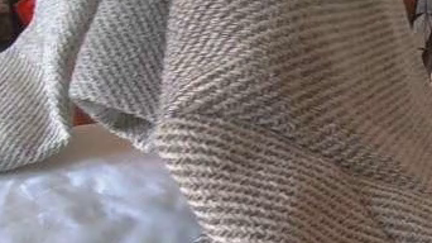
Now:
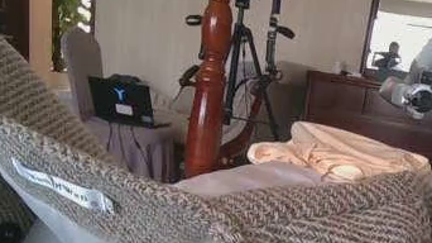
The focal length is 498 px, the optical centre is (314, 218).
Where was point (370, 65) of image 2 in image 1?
out of view
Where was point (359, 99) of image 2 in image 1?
out of view
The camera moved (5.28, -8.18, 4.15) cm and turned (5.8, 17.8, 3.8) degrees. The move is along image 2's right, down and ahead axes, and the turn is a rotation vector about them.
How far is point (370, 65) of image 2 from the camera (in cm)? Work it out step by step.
In image 1: out of view, so can't triangulate
Depth ≈ 343.3 cm
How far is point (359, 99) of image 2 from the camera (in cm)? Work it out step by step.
In image 1: out of view, so can't triangulate
Depth ≈ 310.7 cm
